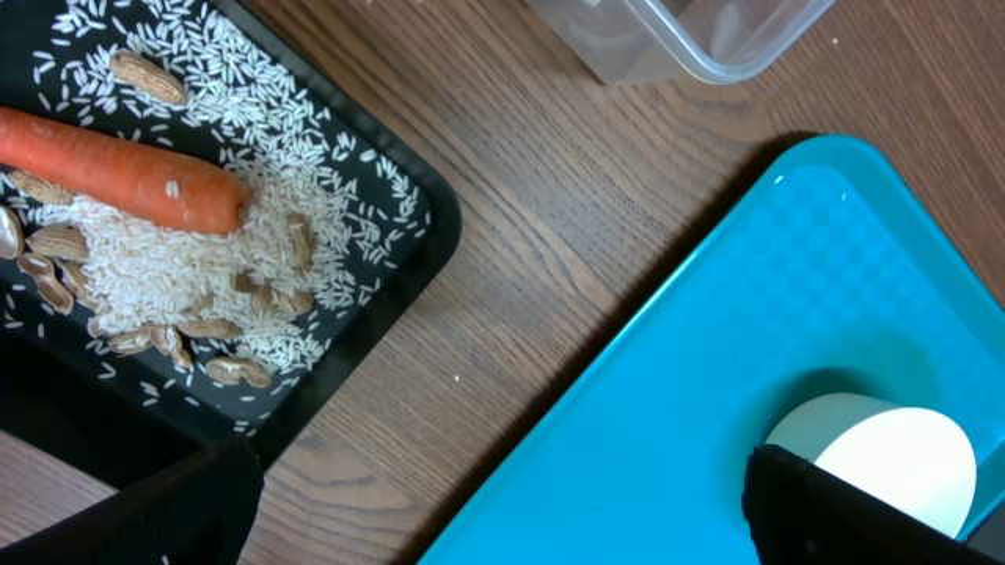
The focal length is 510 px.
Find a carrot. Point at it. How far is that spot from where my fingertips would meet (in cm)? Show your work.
Where the fingertips would meet: pixel (499, 464), depth ≈ 9.5 cm
Carrot: pixel (127, 173), depth ≈ 19.6 cm
Ahead = object depth − fingertip depth = 19.6 − 9.5 = 10.1 cm
Right of the fingertips ≈ -14.5 cm
Down from the fingertips ≈ -7.7 cm
Total distance = √(ahead² + right² + down²) = √(10.1² + (-14.5)² + (-7.7)²) = 19.3 cm
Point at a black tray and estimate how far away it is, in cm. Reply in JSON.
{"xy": [74, 415], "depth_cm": 22.2}
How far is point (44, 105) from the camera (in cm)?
20.7
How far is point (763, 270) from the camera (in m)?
0.29
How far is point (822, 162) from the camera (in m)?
0.28
